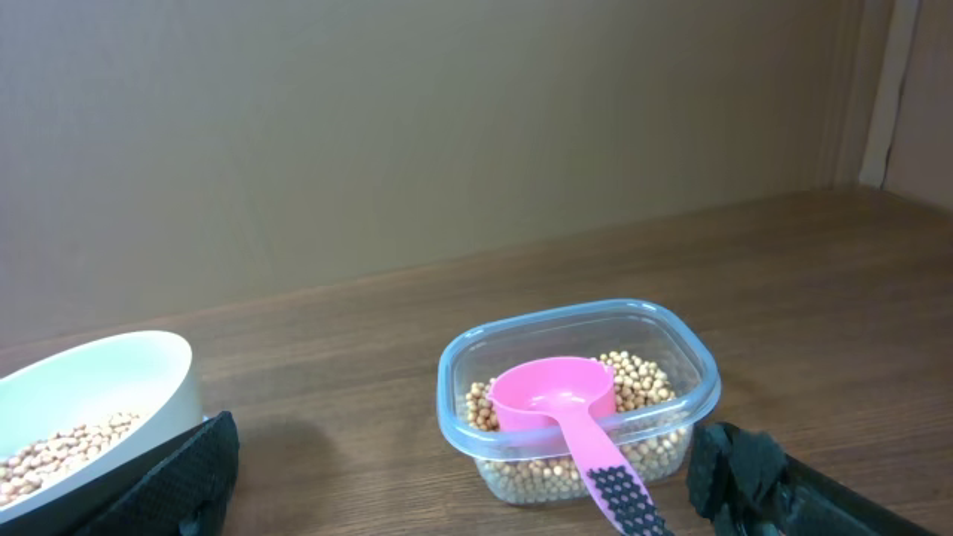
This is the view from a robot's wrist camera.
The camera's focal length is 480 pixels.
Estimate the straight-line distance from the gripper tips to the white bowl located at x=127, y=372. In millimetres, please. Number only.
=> 384
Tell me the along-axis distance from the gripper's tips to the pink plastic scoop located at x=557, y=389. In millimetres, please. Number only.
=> 188
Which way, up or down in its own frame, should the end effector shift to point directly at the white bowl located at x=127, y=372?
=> down
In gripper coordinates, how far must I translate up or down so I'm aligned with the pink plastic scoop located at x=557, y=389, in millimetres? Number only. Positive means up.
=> -137
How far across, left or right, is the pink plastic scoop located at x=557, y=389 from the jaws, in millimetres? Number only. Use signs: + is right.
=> 56
